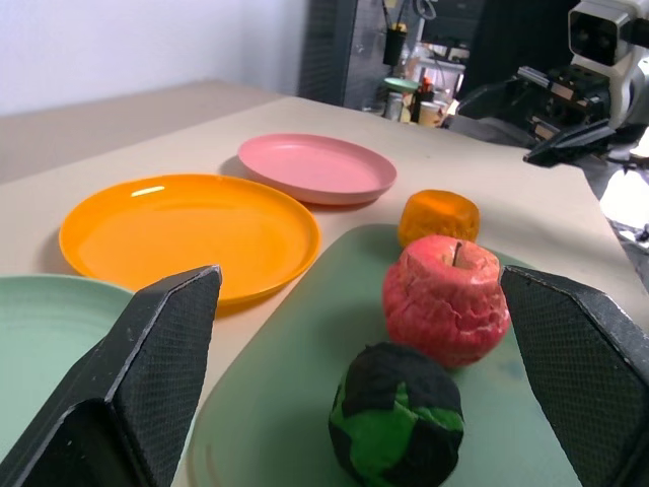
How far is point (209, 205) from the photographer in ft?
1.26

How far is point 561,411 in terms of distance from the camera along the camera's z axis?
77mm

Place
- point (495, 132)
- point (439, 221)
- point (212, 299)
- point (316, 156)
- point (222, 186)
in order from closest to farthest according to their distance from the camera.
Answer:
point (212, 299) → point (439, 221) → point (222, 186) → point (316, 156) → point (495, 132)

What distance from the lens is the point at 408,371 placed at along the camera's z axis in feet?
0.54

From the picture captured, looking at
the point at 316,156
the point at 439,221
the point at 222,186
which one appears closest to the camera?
the point at 439,221

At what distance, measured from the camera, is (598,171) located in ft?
2.53

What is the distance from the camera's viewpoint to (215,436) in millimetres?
189

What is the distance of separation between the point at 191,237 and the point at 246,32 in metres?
0.84

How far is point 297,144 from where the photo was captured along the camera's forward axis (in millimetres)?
565

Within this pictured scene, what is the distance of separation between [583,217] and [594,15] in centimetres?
29.6

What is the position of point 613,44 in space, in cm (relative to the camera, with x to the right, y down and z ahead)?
(20.3, -14.2, 27.8)

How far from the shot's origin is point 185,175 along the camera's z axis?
394 millimetres

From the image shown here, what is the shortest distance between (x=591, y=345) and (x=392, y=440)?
0.10m

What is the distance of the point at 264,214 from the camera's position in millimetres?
382

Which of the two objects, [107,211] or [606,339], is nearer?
[606,339]

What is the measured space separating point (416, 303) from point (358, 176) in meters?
0.32

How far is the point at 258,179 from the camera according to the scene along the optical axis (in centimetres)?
42.9

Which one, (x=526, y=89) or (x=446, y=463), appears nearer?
(x=446, y=463)

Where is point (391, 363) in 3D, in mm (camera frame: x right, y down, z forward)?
(28, 50, 168)

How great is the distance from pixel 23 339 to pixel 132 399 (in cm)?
21.1

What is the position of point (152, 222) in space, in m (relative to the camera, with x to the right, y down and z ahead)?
(-0.148, -0.019, 0.344)

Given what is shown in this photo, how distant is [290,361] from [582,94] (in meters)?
0.28

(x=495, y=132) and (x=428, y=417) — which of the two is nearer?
(x=428, y=417)
